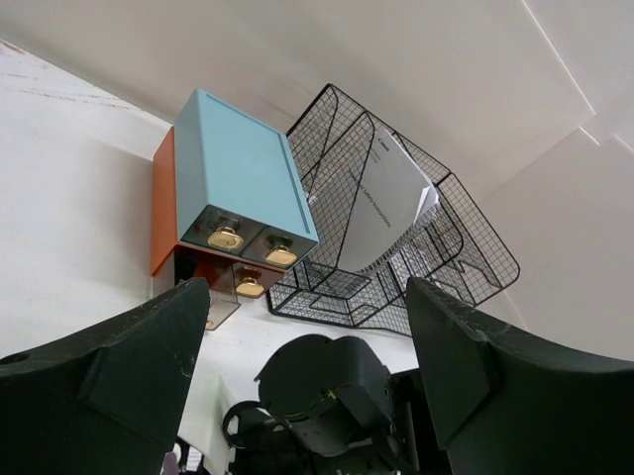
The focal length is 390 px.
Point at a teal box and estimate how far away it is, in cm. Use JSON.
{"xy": [241, 200], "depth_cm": 45.0}
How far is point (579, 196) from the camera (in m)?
0.892
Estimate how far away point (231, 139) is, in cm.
52.0
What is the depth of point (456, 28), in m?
0.700
